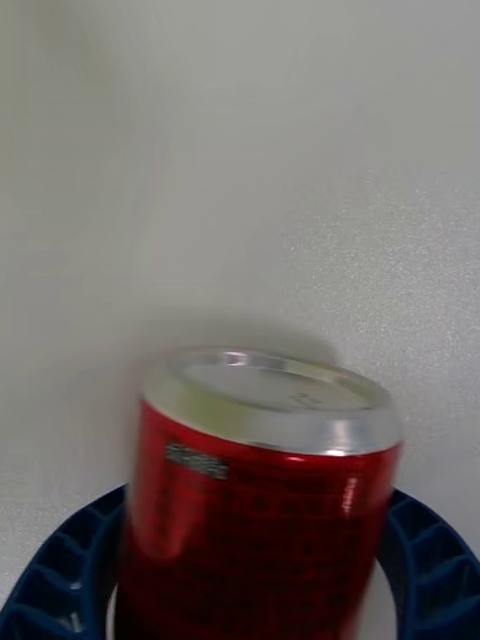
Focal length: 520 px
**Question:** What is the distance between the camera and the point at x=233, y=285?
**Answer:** Looks like 12.5 centimetres.

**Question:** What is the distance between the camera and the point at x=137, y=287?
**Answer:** Looks like 12.5 centimetres.

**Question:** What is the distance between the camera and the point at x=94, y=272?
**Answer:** Looks like 12.5 centimetres.

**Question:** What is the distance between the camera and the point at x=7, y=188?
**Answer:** Looks like 12.3 centimetres.

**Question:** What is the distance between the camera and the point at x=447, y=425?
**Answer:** Looks like 12.6 centimetres.

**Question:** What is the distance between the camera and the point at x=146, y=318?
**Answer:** Looks like 12.6 centimetres.

